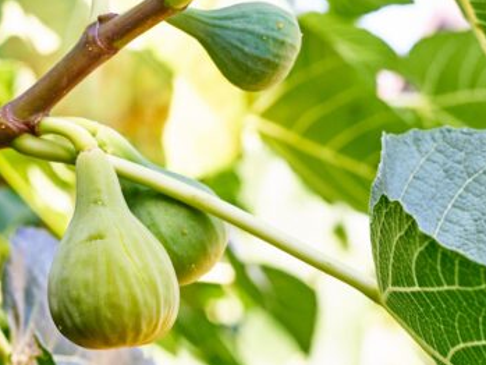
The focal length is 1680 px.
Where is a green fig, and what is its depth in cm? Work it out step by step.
Location: (109, 268)
Edge pixels: (88, 151), (124, 346)
Apparent size = sqrt((124 - 88)^2 + (346 - 151)^2) = 198 px
True size ≈ 6.1 cm
Distance = focal length * true size / apparent size = 1680 * 6.1 / 198 = 51.8 cm
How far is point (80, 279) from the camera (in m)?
0.515
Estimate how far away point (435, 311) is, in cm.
52.2
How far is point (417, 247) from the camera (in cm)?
51.0
